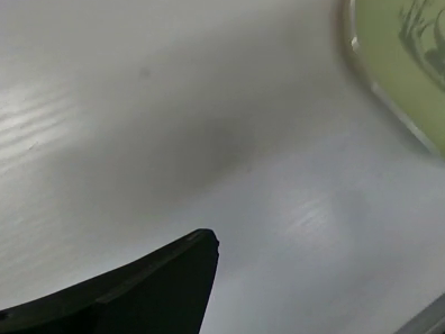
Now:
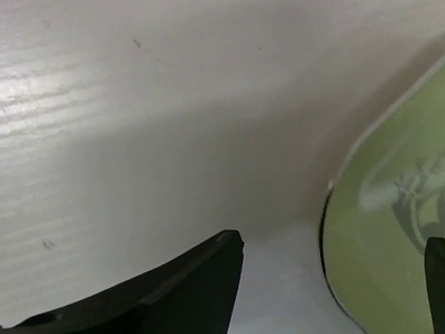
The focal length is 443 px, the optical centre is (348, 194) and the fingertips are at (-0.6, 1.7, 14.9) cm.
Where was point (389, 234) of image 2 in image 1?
[400, 59]
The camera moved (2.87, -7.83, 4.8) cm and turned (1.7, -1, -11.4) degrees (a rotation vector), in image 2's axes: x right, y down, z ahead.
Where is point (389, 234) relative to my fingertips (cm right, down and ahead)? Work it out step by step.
Match in image 1: (400, 59)
Lens distortion: small
Corrected for the turn = (400, 59) rotated by (-1.7, 1, 11.4) degrees = (432, 86)
Disparity in y = 86 - 234 = -148 px
Pixels from centre = 86 - 194 = -108 px
Depth = (focal length · move down - pixels from centre · move ahead) / disparity = (443 · (-7.83) - (-108) · 4.8) / (-148) = (-3468.69 - (-518.4)) / (-148) = -2950.29 / (-148) = 19.9 cm
Right of the camera = (x - centre x) · depth / focal length = (389 - 348) · 19.9 / 443 = 1.8 cm
Down from the camera = (y - centre y) · depth / focal length = (234 - 194) · 19.9 / 443 = 1.8 cm
From the fingertips = (right, down, depth) - fingertips = (1.8, 1.8, 19.9) - (-0.6, 1.7, 14.9) = (2.4, 0.1, 5.0) cm
Would closing now pinch that exact spot? no
